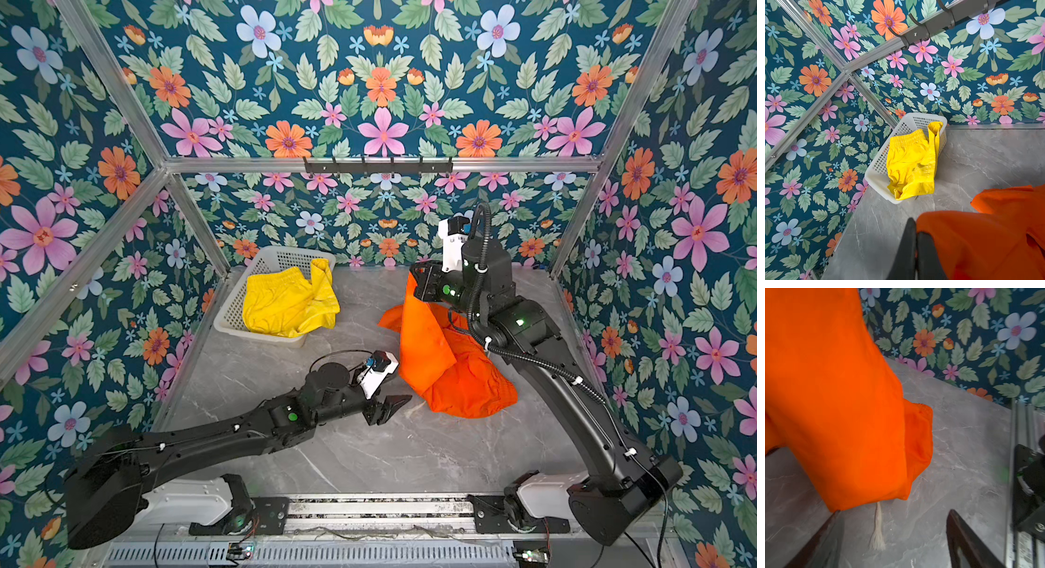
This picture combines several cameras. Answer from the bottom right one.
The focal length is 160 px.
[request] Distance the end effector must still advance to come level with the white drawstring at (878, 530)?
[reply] 95 millimeters.
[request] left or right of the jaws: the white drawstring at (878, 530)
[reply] Left.
